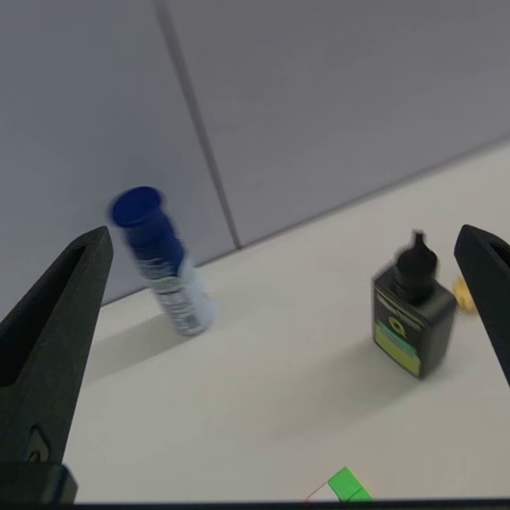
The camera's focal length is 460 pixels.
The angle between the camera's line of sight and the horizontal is 46 deg.
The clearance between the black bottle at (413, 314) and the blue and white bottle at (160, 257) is 170 mm.
